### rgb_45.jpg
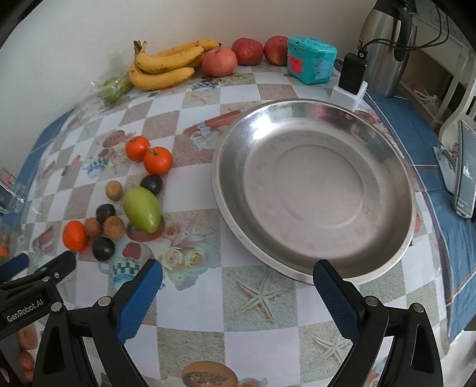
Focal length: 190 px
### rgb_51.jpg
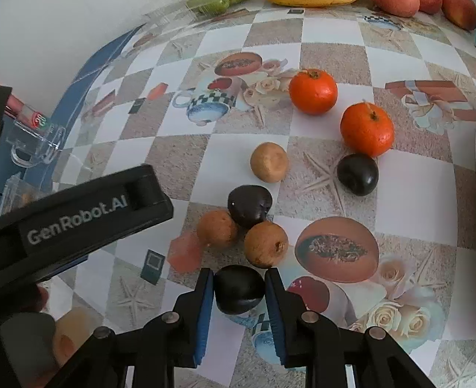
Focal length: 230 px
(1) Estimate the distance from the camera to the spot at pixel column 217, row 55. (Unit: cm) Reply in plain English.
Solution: The camera is 23.1cm from the spot at pixel column 217, row 55.
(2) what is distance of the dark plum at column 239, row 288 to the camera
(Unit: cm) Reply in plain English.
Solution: Roughly 10.8cm.
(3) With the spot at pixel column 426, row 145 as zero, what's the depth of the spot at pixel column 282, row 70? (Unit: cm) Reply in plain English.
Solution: Estimated 6.7cm.
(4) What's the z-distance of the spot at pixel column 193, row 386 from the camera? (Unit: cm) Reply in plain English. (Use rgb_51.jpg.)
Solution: I'd say 11.6cm.
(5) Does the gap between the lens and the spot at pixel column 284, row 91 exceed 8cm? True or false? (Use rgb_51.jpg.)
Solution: True
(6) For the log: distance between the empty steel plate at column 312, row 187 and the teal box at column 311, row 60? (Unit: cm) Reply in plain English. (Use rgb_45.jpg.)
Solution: It's about 24.7cm.
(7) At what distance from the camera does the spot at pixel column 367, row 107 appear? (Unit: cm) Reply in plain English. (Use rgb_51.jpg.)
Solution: The depth is 11.8cm.
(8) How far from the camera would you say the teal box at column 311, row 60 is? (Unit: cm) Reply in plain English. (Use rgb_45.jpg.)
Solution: Around 26.3cm.
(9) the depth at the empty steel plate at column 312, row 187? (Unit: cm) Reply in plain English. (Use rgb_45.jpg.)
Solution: 20.0cm from the camera.
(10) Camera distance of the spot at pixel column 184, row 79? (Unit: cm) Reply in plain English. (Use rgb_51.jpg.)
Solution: About 23.5cm.
